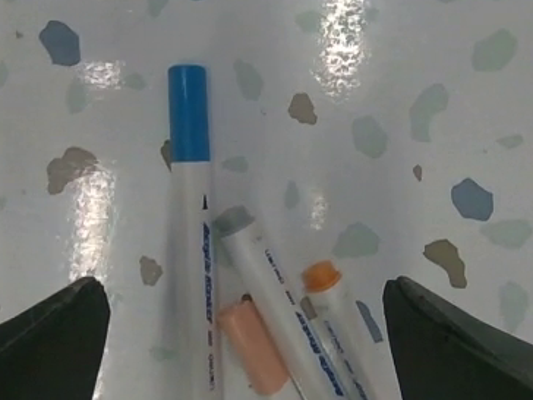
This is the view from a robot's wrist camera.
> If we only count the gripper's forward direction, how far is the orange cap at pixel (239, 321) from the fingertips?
The orange cap at pixel (239, 321) is 0.6 inches ahead.
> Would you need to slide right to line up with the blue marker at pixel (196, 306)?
No.
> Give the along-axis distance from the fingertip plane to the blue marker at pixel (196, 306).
Around 0.7 inches to go.
